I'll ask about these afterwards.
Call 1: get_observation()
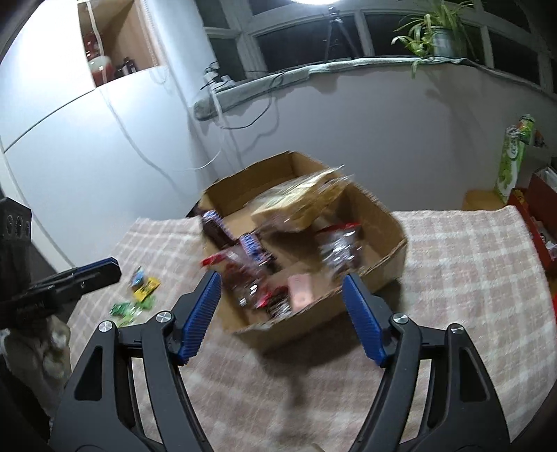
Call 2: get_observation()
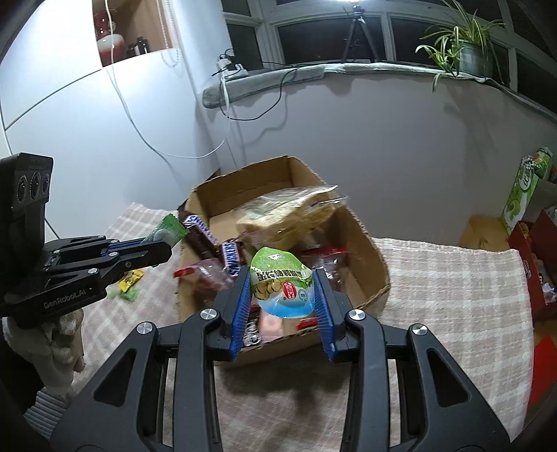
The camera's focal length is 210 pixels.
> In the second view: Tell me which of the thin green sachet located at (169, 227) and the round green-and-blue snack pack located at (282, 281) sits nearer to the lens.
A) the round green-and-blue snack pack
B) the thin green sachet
A)
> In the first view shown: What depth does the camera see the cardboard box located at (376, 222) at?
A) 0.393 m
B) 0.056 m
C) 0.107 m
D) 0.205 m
D)
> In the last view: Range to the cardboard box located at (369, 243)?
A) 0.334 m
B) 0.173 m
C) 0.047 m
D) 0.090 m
B)
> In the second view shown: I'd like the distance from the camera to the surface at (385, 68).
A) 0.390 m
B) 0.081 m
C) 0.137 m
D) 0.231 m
A)
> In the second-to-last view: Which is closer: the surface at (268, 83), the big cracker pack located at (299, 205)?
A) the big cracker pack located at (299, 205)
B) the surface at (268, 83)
A)
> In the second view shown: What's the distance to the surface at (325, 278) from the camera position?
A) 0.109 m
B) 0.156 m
A)
